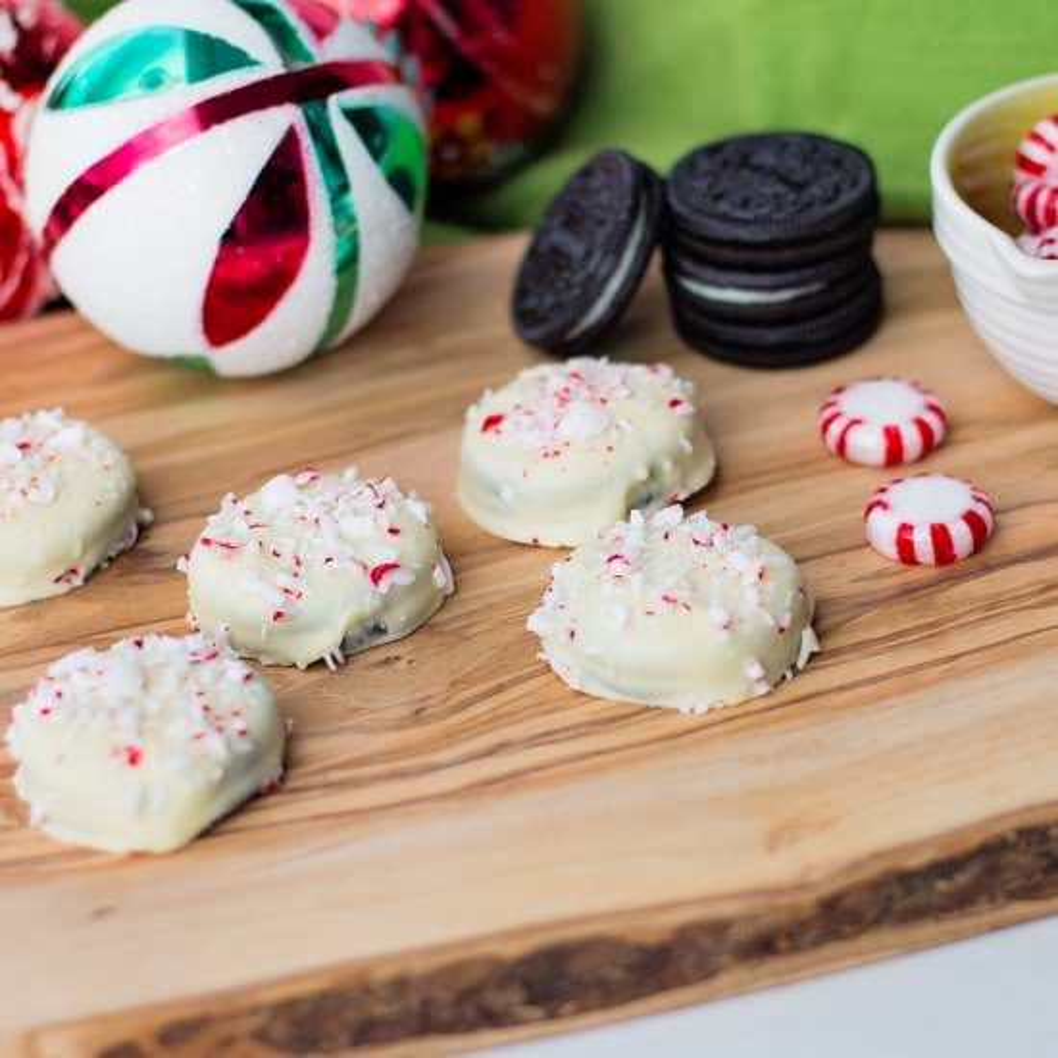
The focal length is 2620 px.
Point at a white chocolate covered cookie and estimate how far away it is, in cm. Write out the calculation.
Location: (676, 614)
Edges: (529, 618), (810, 614)
Apparent size = √((810 - 529)² + (618 - 614)²) = 281 px
Physical size ≈ 5.1 cm
Distance = focal length × physical size / apparent size = 2620 × 5.1 / 281 = 47.6 cm
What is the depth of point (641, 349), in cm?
58.4
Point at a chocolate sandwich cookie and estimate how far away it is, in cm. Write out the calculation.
Location: (783, 335)
Edges: (685, 341), (878, 322)
Apparent size = √((878 - 685)² + (341 - 322)²) = 194 px
Physical size ≈ 4.2 cm
Distance = focal length × physical size / apparent size = 2620 × 4.2 / 194 = 56.7 cm
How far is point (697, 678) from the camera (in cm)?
47.3
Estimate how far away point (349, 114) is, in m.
0.546
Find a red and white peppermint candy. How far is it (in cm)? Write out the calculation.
Location: (930, 520)
Edges: (864, 522), (995, 518)
Apparent size = √((995 - 864)² + (522 - 518)²) = 131 px
Physical size ≈ 2.5 cm
Distance = focal length × physical size / apparent size = 2620 × 2.5 / 131 = 50.0 cm
